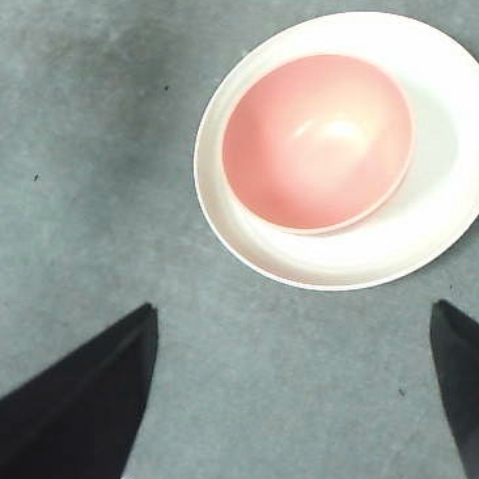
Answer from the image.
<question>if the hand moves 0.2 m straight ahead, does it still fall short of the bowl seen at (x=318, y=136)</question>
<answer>Yes</answer>
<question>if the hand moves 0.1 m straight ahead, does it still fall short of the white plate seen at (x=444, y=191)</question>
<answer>Yes</answer>
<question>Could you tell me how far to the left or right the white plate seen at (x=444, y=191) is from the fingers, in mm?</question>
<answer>Right: 95 mm</answer>
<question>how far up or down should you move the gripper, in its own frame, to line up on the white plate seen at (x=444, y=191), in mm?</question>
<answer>Down: 69 mm</answer>
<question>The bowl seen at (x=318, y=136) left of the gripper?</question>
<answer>No</answer>
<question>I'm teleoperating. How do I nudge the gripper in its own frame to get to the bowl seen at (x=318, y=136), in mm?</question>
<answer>Right: 18 mm; down: 50 mm; forward: 294 mm</answer>
